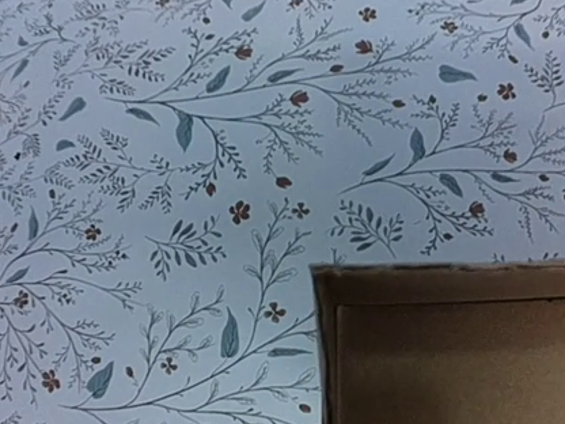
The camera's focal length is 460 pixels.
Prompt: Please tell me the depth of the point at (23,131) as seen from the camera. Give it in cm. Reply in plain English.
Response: From the lens, the point at (23,131) is about 41.7 cm away.

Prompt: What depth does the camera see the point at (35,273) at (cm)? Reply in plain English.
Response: Relative to the camera, the point at (35,273) sits at a depth of 36.1 cm.

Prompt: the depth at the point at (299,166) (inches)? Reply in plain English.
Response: The point at (299,166) is at a depth of 13.7 in.

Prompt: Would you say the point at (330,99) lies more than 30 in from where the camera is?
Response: No

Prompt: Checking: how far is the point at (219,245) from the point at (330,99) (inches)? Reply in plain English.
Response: The actual distance between the point at (219,245) and the point at (330,99) is close to 5.7 in.

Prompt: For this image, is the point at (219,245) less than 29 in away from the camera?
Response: Yes

